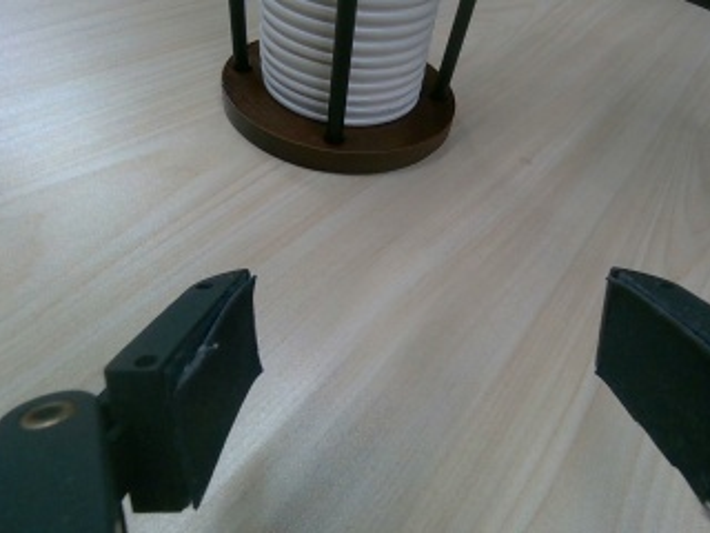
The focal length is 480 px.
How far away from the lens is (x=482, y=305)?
165mm

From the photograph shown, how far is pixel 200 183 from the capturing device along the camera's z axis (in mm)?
184

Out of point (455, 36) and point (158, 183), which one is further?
point (455, 36)

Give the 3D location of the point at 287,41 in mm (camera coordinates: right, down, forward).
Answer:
(-25, -85, 183)

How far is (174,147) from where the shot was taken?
19.5 centimetres

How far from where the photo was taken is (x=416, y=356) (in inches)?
5.84

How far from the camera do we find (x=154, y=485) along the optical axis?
0.07m

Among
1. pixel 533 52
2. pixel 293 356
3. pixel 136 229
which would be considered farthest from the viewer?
pixel 533 52

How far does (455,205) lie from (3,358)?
0.517 ft

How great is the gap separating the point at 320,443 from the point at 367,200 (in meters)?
0.10

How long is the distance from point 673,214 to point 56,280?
0.25m

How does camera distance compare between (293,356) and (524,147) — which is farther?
(524,147)

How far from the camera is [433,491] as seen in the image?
123 millimetres

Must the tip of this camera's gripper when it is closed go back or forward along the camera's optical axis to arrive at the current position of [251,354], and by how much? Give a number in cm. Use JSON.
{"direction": "back", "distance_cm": 2.1}

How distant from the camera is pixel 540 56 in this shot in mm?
310

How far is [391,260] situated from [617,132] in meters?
0.18

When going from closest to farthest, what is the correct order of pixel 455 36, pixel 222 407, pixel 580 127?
pixel 222 407 → pixel 455 36 → pixel 580 127

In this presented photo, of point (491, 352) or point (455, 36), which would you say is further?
point (455, 36)

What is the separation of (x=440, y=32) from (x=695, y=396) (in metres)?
0.29

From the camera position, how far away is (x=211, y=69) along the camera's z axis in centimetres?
23.7

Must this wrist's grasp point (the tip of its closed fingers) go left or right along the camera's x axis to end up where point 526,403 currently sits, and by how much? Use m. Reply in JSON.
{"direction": "right", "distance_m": 0.036}

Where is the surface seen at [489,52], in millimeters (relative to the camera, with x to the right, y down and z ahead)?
(85, -136, 300)

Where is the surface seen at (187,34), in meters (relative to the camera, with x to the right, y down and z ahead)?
(-0.087, -0.121, 0.255)

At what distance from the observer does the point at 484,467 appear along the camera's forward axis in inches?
5.05

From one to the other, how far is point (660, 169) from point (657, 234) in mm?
56

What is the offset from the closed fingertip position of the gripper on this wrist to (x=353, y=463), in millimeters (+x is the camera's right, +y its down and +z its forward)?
(-16, 43, 12)

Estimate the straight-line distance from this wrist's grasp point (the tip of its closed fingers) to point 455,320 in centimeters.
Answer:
5.1
